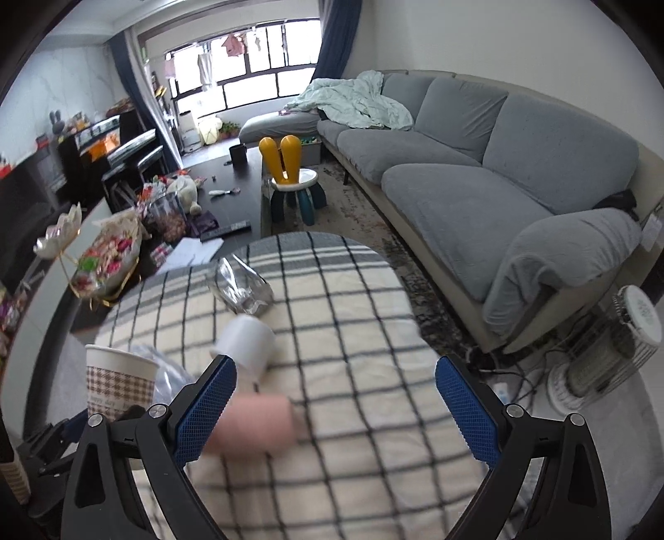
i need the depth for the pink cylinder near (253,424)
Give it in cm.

20.8 cm

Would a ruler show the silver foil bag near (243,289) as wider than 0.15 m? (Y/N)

N

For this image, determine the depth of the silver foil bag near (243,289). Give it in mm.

336 mm

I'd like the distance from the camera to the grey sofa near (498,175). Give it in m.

0.943 m

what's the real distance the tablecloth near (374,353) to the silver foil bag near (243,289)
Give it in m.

0.195 m

